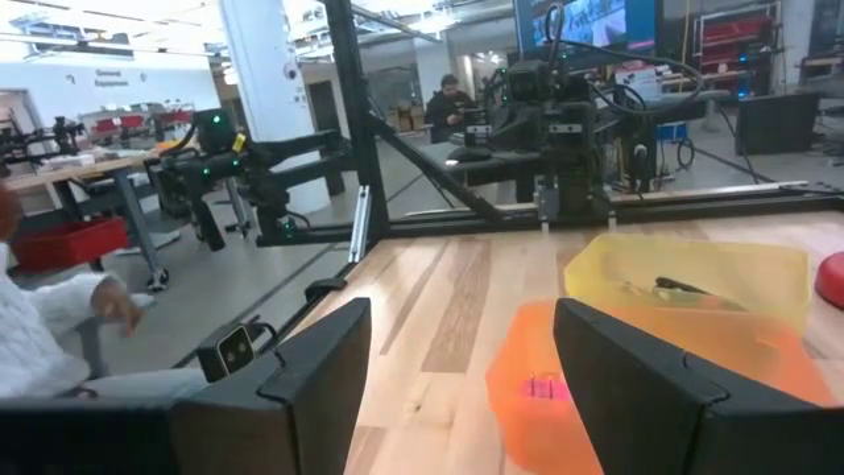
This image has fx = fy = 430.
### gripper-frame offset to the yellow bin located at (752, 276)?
30.8 cm right, 12.2 cm down, 27.7 cm forward

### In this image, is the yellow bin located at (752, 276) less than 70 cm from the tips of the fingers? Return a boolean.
true

